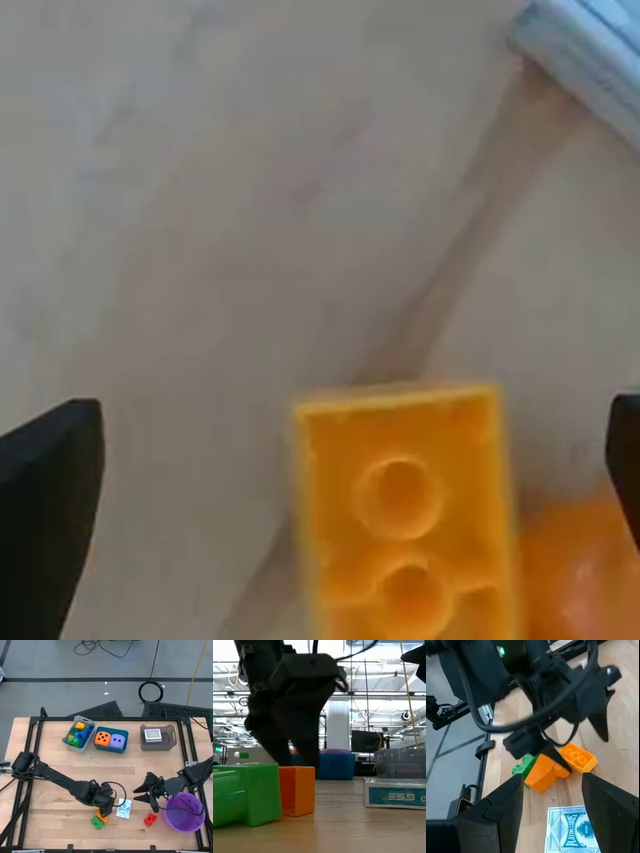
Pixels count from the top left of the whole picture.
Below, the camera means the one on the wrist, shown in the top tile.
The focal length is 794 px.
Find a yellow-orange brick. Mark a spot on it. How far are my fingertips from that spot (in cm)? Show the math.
Where the fingertips would meet: at (350, 423), depth ≈ 11.0 cm
Yellow-orange brick: at (406, 546), depth ≈ 12.2 cm
Ahead = object depth − fingertip depth = 12.2 − 11.0 = 1.2 cm
Right of the fingertips ≈ 1.0 cm
Down from the fingertips ≈ 2.1 cm
Straight-line distance = √(ahead² + right² + down²) = √(1.2² + 1.0² + 2.1²) = 2.6 cm
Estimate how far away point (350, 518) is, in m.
0.12
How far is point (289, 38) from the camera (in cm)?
14.5
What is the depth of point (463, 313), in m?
0.14
